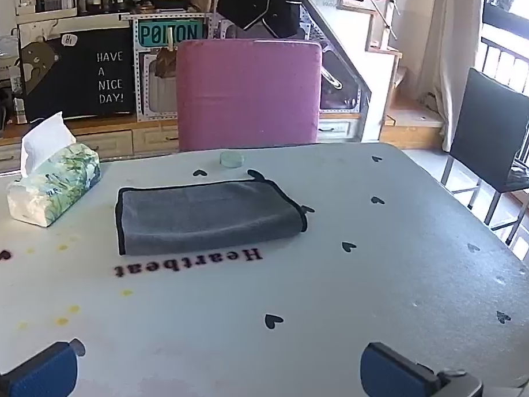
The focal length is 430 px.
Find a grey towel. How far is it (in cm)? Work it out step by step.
Pixel: (208, 216)
Opposite edges: (116, 226), (295, 201)
Size in the image = sqrt((295 - 116)**2 + (226 - 201)**2) = 181 px
Real size ~ 30.1 cm
Depth = focal length * real size / size in the image = 430 * 30.1 / 181 = 71.5 cm
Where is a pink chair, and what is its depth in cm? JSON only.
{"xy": [249, 94], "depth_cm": 206.2}
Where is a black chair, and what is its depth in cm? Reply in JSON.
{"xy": [488, 137], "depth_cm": 164.7}
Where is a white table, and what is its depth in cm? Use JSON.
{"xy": [197, 322], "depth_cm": 54.9}
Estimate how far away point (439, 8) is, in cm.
251.6
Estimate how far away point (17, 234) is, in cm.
67.0
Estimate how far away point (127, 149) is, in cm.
233.8
